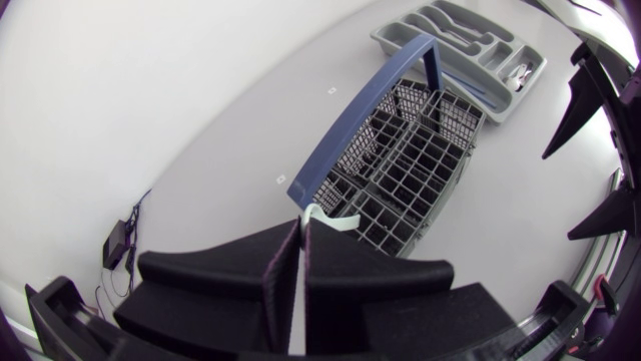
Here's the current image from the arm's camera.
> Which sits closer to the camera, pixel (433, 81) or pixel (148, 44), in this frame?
pixel (433, 81)
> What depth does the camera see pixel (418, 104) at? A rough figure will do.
~253 millimeters
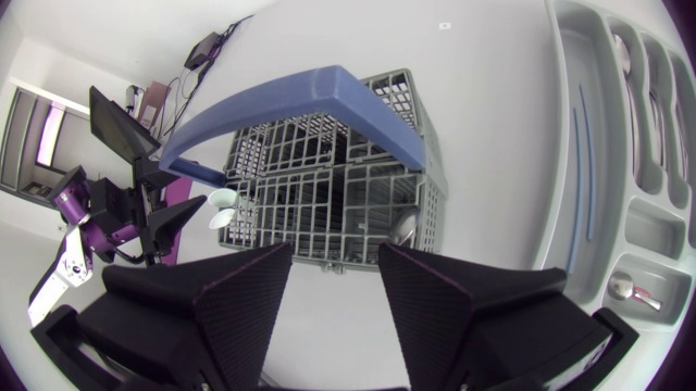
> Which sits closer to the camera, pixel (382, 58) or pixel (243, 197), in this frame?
pixel (243, 197)
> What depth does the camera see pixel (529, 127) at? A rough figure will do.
~206 millimeters
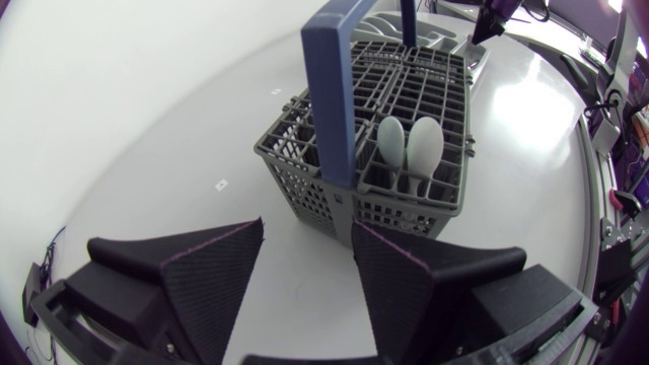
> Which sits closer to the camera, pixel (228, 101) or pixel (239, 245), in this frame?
pixel (239, 245)
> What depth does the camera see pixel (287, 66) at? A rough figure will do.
~528 millimeters
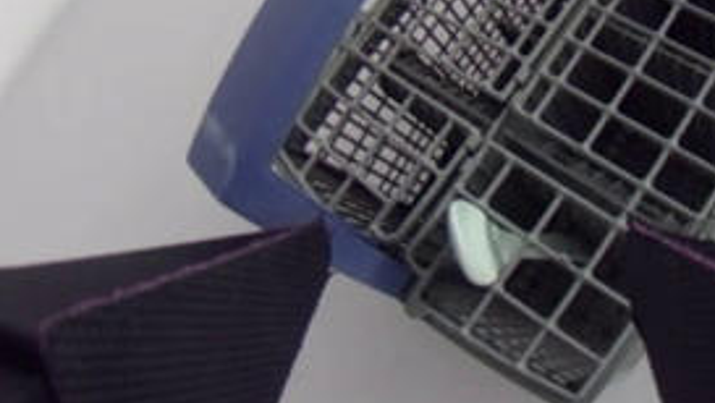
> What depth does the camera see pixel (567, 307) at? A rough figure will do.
~156 millimeters
